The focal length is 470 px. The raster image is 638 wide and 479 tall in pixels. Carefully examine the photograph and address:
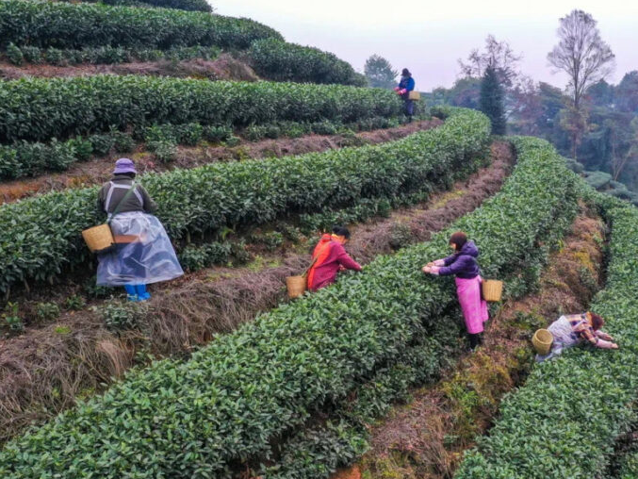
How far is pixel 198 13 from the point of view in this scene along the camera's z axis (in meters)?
18.5

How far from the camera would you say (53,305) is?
20.8 ft

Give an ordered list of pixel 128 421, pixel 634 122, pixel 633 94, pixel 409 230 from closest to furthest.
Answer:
1. pixel 128 421
2. pixel 409 230
3. pixel 634 122
4. pixel 633 94

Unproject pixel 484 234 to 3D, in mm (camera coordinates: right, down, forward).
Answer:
(3458, -107, 9595)

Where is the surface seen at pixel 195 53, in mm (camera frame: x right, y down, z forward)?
(-4209, -6362, 16336)

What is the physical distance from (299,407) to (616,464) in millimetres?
4919

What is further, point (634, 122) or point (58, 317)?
point (634, 122)

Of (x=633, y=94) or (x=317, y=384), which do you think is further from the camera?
(x=633, y=94)

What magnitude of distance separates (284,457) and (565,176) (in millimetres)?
14509

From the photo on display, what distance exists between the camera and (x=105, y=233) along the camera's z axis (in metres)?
6.25

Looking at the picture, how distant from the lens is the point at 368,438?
5.81m

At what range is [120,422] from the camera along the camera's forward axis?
171 inches

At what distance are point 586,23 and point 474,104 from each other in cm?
1877

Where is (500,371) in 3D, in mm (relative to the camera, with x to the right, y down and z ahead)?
(2948, 2146, 7399)

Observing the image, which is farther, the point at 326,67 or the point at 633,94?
the point at 633,94

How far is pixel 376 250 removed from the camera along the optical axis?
374 inches

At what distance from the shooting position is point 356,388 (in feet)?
20.7

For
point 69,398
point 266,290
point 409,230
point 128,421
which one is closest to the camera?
point 128,421

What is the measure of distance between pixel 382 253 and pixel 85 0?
53.8 feet

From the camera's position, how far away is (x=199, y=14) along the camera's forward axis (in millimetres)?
18346

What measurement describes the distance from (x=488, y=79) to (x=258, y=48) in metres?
18.0

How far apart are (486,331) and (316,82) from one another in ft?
50.3

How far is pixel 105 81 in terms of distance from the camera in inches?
405
